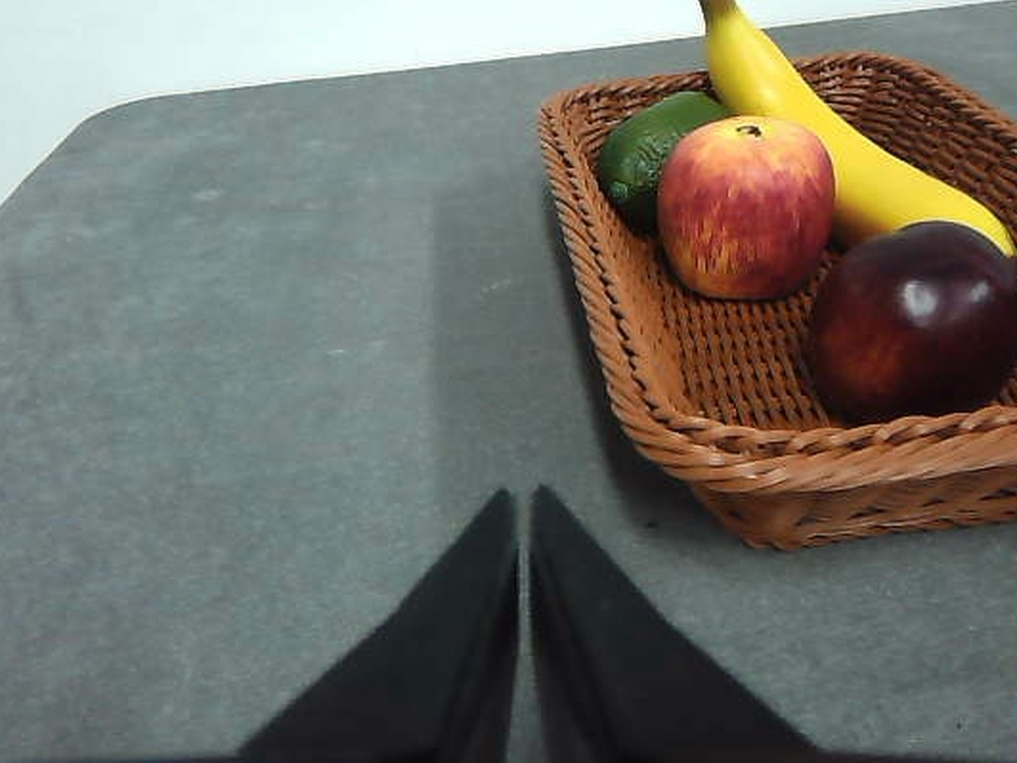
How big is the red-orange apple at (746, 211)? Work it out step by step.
Physical size ≈ 7.1 cm
Edge pixels: (746, 117), (746, 297)
Size in the image = 297 − 117 = 180 px
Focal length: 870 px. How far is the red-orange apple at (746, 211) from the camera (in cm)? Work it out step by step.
Distance from the camera = focal length × physical size ÷ size in the image = 870 × 7.1 ÷ 180 = 34.3 cm
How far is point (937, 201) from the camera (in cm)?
33.4
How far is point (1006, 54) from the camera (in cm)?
62.0
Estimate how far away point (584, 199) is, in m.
0.334
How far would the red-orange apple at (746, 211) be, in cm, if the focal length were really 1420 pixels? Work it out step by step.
Distance from the camera = focal length × physical size ÷ size in the image = 1420 × 7.1 ÷ 180 = 56.0 cm
